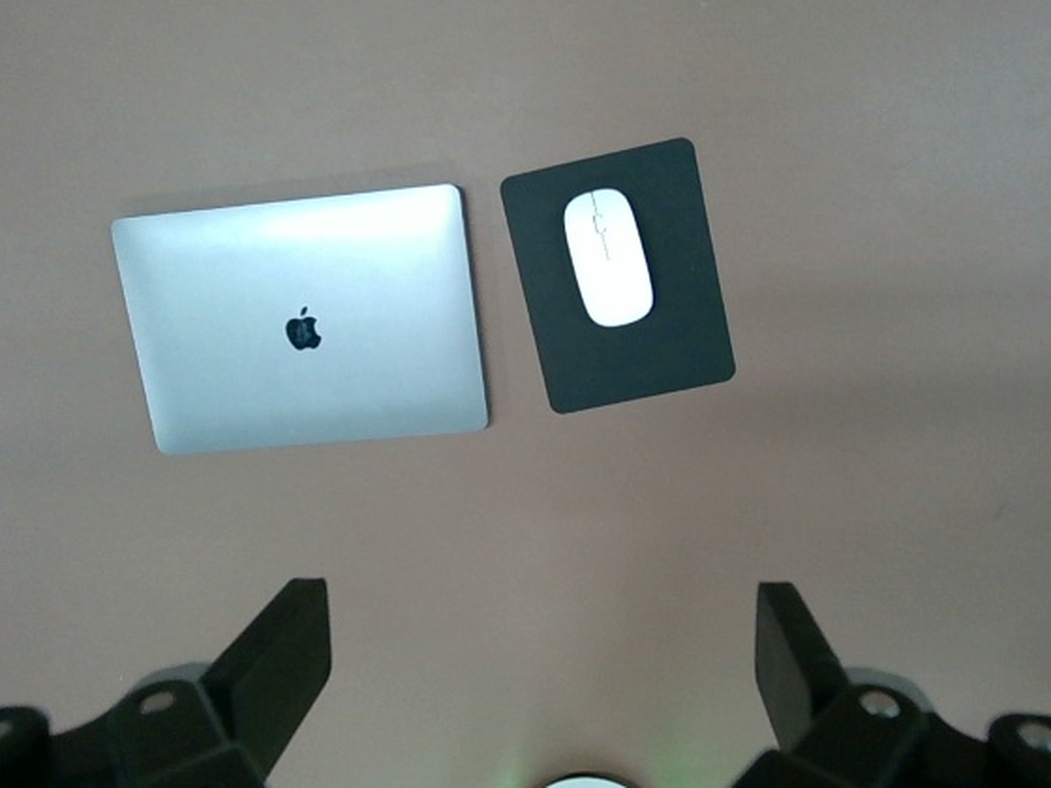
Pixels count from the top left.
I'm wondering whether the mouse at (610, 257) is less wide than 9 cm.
yes
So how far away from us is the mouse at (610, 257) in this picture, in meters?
0.593 m
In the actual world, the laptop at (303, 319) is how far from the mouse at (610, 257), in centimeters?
27.0 cm
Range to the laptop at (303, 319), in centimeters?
62.5 cm
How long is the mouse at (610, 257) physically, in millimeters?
114 mm
